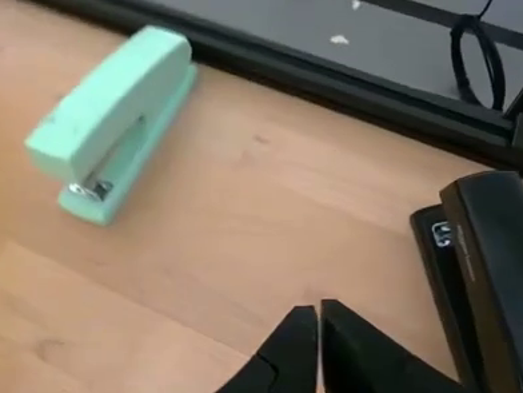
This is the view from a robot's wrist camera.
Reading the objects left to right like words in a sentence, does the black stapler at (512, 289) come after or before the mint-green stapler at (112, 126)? After.
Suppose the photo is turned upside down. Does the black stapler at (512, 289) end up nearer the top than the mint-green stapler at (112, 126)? Yes.
